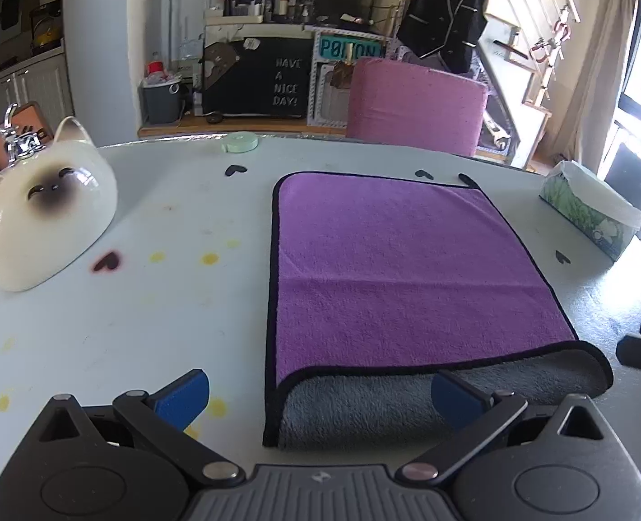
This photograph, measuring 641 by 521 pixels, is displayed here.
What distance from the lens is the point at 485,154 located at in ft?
6.622

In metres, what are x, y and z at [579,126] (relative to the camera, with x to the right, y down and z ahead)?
(2.105, -1.168, 1.986)

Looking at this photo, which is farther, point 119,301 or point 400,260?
point 400,260

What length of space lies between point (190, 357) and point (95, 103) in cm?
204.7

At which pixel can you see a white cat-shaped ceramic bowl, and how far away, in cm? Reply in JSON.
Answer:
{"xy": [41, 217], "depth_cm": 21.2}

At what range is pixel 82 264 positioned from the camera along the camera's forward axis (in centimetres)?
26.1

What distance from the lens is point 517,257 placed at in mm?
334

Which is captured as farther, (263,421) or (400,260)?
(400,260)

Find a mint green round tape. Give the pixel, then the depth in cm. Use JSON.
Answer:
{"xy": [240, 141], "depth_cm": 44.0}

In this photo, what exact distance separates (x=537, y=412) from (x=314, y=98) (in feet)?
6.203

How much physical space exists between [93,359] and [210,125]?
1.855 m

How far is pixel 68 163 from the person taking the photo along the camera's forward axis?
23.4 centimetres

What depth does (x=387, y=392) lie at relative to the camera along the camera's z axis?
192 millimetres

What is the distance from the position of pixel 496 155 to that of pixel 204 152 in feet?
7.146

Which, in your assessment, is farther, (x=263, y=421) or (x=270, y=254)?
(x=270, y=254)

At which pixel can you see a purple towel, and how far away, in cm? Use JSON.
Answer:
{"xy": [392, 272], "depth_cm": 29.0}

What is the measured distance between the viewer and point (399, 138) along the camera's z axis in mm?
1629

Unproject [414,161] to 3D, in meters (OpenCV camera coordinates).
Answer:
(0.140, -0.150, 0.479)

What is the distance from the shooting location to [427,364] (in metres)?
0.217

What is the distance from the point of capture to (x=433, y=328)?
0.814ft
